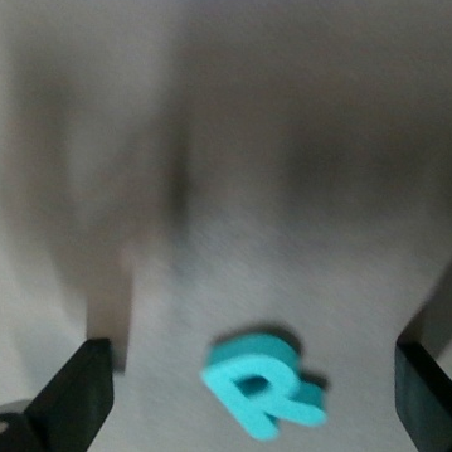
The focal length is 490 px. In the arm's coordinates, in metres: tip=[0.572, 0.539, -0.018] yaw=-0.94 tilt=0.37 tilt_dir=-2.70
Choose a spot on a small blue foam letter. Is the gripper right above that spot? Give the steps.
Small blue foam letter: pixel (251, 372)
Going straight down, the gripper lands at: (258, 344)
Offset right in the image ~ 0.002 m
Offset up in the image ~ 0.022 m (as if seen from straight overhead; perspective puts the point's pixel below the landing spot)
Image right, in the arm's axes = (cos(yaw), sin(yaw)) = (cos(-0.94), sin(-0.94)) = (0.590, -0.808)
Image up, in the arm's axes = (-sin(yaw), cos(yaw)) = (0.808, 0.590)
Move = offset right * image right + offset up * image up = 0.002 * (0.590, -0.808) + 0.022 * (0.808, 0.590) = (0.019, 0.011) m
Target = tip + move = (0.572, 0.539) + (0.019, 0.011) = (0.591, 0.550) m
Distance to move = sqrt(0.019**2 + 0.011**2) = 0.022 m
Lined up (within 0.02 m)? 0.022 >= 0.02, so no
